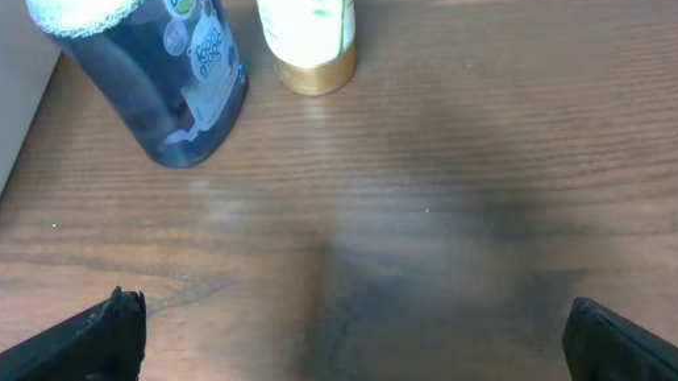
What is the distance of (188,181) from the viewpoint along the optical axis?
22.1 centimetres

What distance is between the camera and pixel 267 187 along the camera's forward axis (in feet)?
0.707

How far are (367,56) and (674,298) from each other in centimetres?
19.3

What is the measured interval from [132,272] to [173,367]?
4.9 cm

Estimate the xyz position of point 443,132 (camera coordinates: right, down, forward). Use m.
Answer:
(0.055, -0.031, 0.223)

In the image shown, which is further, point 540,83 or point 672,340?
point 540,83

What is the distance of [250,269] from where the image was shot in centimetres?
19.6

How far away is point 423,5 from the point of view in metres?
0.270

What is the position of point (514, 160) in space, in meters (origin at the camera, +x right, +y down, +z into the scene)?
(0.088, -0.015, 0.212)

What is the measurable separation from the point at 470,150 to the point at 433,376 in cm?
10.9

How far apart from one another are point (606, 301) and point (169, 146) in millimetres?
209

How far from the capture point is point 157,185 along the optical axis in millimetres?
222

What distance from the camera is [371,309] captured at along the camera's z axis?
0.184m

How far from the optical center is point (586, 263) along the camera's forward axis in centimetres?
18.5

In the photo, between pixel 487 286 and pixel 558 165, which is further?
pixel 558 165

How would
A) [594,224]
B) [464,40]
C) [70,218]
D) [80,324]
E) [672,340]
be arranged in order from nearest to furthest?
[80,324] < [672,340] < [594,224] < [70,218] < [464,40]

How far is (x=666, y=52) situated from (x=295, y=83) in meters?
0.217

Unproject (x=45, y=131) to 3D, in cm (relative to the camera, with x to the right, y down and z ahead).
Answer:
(-16.6, -3.4, 24.5)

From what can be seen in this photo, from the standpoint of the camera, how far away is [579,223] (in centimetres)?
19.4

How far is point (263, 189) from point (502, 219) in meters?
0.116

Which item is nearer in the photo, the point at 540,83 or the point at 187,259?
the point at 187,259

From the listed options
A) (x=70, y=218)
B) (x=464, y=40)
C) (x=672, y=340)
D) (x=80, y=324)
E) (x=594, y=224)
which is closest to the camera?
(x=80, y=324)

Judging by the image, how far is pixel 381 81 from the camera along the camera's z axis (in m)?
0.243
